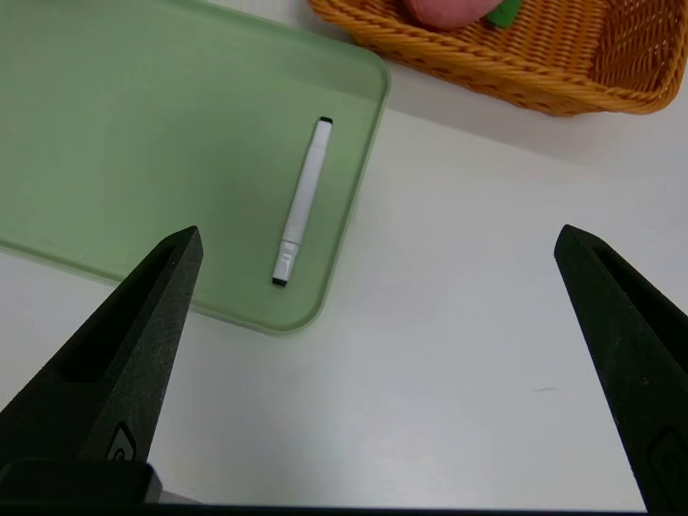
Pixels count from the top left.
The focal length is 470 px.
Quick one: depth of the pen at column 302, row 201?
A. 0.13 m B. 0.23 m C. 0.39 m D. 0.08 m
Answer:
C
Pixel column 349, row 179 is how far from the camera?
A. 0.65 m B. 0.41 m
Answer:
B
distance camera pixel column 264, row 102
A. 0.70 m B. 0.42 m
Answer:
B
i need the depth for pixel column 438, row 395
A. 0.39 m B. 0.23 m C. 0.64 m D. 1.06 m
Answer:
A
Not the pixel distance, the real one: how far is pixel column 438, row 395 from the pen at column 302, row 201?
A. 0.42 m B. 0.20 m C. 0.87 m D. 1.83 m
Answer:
B
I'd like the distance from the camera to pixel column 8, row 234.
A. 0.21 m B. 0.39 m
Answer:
B
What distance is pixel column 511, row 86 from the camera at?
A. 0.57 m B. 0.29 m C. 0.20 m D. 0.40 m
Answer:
D
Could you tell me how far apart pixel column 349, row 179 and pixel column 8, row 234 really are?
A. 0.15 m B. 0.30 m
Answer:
B
